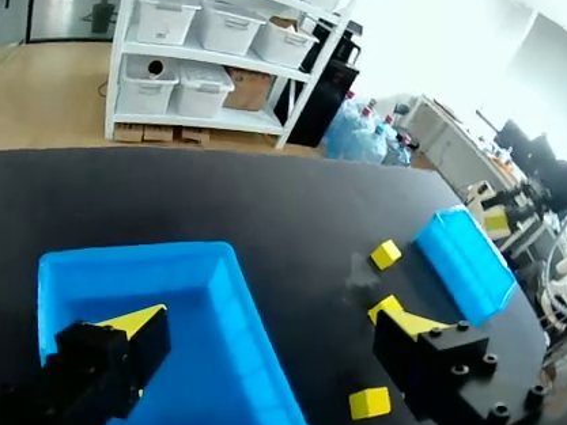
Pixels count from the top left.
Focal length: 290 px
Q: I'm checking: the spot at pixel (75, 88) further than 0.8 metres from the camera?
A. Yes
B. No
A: A.
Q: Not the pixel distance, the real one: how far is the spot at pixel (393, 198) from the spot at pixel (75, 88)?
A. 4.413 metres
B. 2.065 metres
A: B.
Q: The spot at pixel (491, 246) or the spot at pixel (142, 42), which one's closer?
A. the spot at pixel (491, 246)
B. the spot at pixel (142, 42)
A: A.
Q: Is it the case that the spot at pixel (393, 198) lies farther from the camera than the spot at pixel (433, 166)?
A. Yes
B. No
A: B.
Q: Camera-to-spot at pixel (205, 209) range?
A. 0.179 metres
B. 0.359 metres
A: B.
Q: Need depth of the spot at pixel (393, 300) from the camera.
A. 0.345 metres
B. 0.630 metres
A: A.
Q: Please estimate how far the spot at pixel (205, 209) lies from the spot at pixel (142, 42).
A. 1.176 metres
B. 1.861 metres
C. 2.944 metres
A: A.
